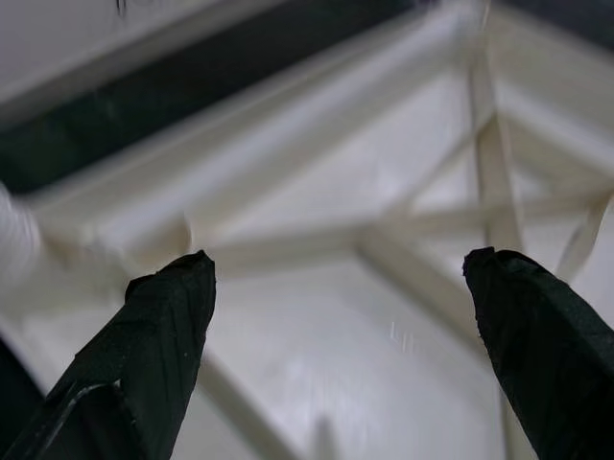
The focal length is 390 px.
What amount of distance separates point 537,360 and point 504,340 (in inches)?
0.42

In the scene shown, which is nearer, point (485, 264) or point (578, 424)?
point (578, 424)

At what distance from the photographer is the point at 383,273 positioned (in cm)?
22.5

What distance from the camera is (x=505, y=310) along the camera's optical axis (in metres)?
0.082

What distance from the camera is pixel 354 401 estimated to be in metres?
0.183

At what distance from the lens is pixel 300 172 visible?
259 mm

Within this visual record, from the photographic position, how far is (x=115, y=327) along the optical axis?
0.066 m

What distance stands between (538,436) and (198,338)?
7.1 cm

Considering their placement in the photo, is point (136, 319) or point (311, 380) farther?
point (311, 380)

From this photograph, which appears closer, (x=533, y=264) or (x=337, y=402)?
(x=533, y=264)

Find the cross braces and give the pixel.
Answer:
(422, 231)

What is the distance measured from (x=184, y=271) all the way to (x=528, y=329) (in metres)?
0.074

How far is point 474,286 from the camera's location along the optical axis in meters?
0.096

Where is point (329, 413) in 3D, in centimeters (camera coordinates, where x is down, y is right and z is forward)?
(8.8, 1.1, 17.9)

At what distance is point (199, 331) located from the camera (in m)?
0.088

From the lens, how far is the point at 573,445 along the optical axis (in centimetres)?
6.2

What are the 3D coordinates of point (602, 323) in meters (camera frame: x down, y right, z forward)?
(0.017, 0.051, 0.065)
